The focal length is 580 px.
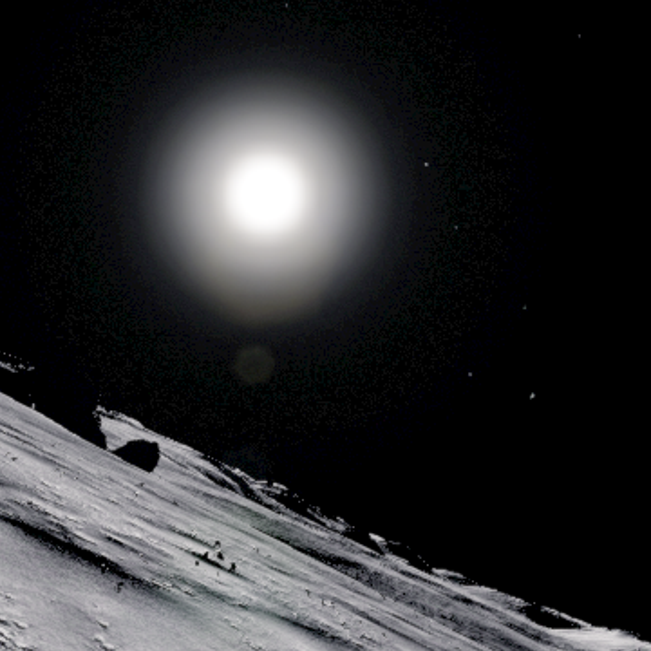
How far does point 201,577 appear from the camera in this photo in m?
3.60

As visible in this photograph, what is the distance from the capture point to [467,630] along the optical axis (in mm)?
58891

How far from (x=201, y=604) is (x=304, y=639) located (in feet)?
2.61

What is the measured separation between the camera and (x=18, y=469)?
4469mm

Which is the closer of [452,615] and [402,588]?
[452,615]

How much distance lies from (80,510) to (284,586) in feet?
7.11

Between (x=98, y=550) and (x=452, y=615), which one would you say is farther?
(x=452, y=615)

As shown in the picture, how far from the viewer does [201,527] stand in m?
6.95

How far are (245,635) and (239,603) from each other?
77cm

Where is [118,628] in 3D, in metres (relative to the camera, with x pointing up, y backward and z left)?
(-1.15, -1.95, 0.78)

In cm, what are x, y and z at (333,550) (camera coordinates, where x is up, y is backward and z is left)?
(-3142, -7640, -93)

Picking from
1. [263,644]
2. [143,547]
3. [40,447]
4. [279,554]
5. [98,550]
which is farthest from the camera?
[279,554]

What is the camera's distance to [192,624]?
7.97ft

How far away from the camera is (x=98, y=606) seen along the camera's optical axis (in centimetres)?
208

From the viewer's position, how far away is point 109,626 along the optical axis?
1924mm

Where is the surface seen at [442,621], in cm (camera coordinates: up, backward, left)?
(-3138, -5865, -1205)

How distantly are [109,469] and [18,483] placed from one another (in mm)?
5287

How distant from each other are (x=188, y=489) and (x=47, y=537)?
246 feet

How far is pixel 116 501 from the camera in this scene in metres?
5.41

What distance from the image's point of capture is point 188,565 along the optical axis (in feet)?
12.6

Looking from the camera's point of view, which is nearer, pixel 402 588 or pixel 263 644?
pixel 263 644

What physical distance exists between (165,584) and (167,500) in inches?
228

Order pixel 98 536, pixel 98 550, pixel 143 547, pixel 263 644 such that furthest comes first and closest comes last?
pixel 143 547 > pixel 98 536 > pixel 98 550 > pixel 263 644
